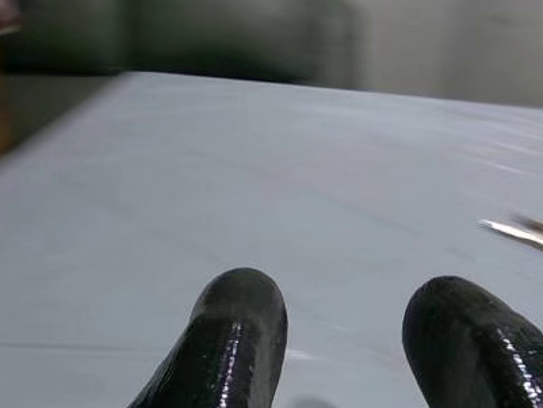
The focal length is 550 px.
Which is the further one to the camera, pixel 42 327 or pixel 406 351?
pixel 42 327

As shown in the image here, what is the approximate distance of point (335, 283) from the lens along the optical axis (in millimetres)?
235

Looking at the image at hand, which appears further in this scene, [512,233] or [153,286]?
[512,233]

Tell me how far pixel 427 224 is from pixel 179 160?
0.621 ft

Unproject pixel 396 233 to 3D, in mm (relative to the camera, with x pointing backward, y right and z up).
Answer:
(-303, 70, -17)

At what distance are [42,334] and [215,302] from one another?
0.397 feet

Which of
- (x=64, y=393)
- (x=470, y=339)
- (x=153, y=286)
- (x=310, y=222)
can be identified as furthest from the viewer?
(x=310, y=222)

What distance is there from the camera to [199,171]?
391mm

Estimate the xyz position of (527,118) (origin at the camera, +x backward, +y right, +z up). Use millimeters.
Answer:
(-805, 380, 127)

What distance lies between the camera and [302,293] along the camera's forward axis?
0.734ft

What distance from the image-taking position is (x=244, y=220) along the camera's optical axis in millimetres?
304

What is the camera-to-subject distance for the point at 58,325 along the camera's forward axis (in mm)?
185

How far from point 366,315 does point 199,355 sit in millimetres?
152

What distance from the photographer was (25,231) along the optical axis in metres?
0.260

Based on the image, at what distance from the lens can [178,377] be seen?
0.214ft

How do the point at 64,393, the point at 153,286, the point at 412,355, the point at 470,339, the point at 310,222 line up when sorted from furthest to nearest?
the point at 310,222
the point at 153,286
the point at 64,393
the point at 412,355
the point at 470,339

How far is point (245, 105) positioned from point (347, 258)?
470 mm

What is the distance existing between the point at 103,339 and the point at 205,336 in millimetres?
121

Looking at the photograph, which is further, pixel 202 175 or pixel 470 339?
pixel 202 175

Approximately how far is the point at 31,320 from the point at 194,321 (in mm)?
131

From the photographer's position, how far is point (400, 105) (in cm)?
79.7

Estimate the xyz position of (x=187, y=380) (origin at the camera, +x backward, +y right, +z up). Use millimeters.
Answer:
(-64, -10, -21)

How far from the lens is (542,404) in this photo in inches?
2.33
